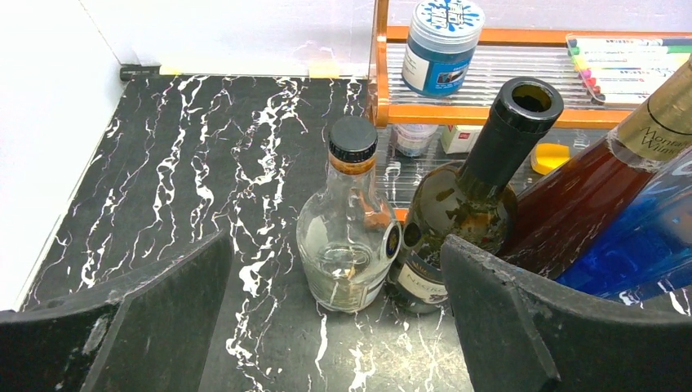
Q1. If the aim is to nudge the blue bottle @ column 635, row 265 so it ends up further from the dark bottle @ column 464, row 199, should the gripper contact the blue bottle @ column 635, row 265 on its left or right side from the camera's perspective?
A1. left

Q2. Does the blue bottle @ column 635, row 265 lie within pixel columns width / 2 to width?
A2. yes

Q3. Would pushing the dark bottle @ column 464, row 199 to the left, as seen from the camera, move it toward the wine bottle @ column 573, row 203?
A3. no

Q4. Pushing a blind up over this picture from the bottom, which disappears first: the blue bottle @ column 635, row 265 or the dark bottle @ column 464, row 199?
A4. the blue bottle

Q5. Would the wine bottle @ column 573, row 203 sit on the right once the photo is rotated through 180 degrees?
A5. no

